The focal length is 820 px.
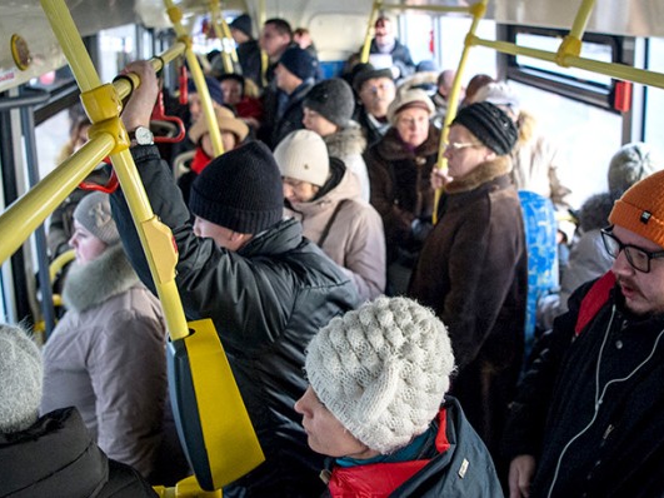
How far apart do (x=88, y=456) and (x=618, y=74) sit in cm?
124

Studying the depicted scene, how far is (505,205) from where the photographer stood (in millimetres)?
2745

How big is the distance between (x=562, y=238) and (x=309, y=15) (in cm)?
691

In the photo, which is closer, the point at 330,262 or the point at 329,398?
the point at 329,398

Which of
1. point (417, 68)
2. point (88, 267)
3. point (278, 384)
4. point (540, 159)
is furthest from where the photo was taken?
point (417, 68)

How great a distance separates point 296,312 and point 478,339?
3.09 feet

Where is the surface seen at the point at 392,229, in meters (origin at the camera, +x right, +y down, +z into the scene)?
(0.31, -0.10, 4.18)

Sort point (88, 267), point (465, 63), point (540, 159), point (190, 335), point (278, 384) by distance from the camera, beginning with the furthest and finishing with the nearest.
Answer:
point (540, 159) > point (465, 63) > point (88, 267) > point (278, 384) > point (190, 335)

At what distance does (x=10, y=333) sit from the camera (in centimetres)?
137

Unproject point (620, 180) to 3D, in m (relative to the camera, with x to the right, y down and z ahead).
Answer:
(1.10, -0.26, 3.11)

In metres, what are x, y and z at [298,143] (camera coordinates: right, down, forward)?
(-0.14, -0.43, 3.31)

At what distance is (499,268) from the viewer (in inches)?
106

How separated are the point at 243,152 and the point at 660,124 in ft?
9.16

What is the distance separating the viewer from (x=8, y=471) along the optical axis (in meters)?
1.18

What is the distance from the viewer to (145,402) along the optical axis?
2.44m

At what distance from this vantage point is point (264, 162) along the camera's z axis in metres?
2.20

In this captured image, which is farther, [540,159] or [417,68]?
[417,68]

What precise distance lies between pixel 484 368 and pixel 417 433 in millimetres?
1411

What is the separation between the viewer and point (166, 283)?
1.33 metres

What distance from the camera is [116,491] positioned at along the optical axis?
1381 millimetres

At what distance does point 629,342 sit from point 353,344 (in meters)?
0.78

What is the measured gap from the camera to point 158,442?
2544 mm

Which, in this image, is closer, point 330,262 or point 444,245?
point 330,262
